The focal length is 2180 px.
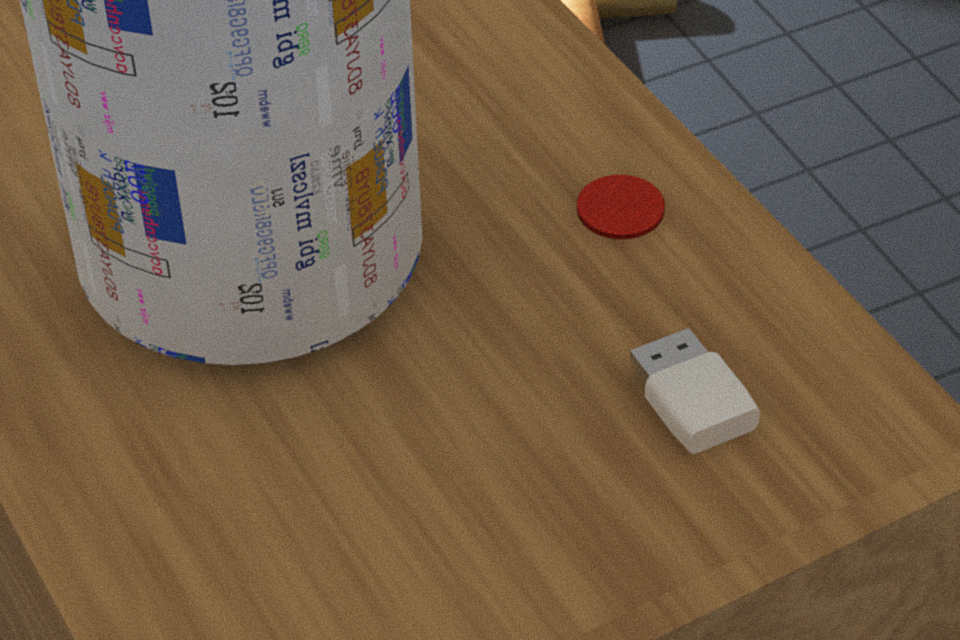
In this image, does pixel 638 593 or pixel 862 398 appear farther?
pixel 862 398

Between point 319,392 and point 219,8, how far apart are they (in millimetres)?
98

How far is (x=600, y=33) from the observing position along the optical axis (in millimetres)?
1127

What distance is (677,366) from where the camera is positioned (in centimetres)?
44.5

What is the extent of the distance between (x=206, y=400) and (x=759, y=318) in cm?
11.8

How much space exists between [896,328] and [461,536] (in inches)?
24.09

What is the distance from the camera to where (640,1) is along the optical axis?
3.779ft

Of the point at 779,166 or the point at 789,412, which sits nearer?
the point at 789,412

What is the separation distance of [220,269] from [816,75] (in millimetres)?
746

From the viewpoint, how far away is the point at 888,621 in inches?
17.73

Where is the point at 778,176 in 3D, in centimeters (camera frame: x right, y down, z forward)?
(14.8, -7.1, 107.7)

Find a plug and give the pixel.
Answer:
(694, 391)

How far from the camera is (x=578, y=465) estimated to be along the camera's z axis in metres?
0.44

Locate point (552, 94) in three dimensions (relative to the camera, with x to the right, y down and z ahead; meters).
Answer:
(0.017, -0.054, 0.517)

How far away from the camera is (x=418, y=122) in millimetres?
511

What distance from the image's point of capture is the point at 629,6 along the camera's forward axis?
115.3 cm

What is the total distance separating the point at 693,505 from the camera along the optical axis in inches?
16.87

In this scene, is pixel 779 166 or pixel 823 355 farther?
pixel 779 166
